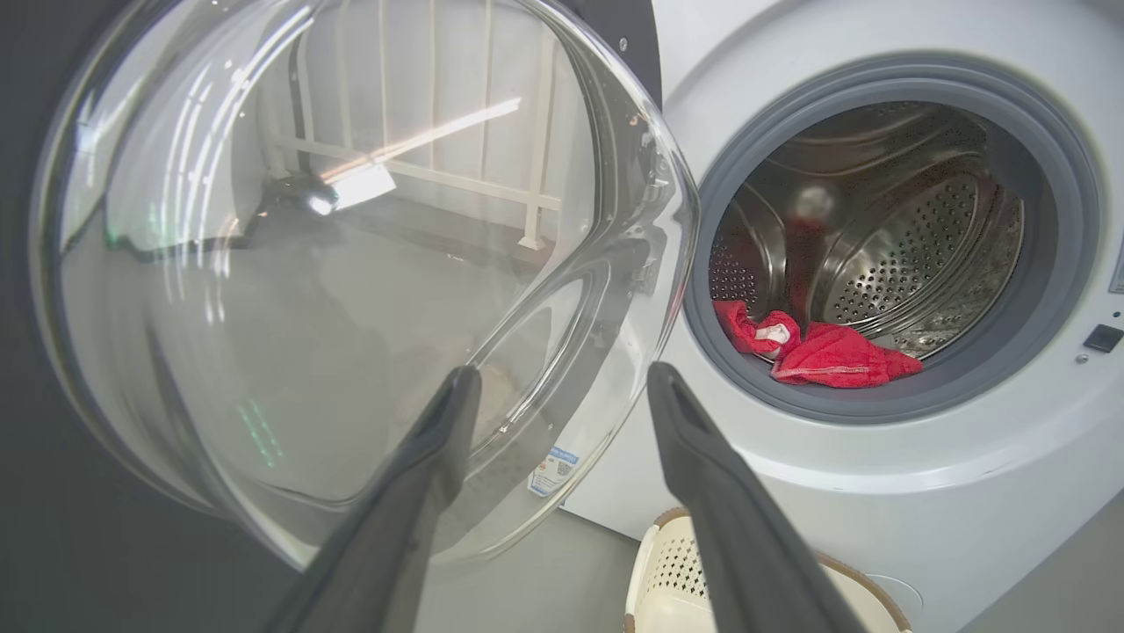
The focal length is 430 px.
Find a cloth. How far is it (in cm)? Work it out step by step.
Location: (832, 359)
Edge pixels: (726, 334), (905, 375)
Span in the image = √((905 − 726)² + (375 − 334)²) = 184 px
Actual span ≈ 19.4 cm
Depth = focal length × actual span / span in the image = 430 × 19.4 / 184 = 45.3 cm
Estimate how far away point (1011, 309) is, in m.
0.396
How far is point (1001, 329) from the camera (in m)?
0.400
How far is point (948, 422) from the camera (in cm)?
40.8
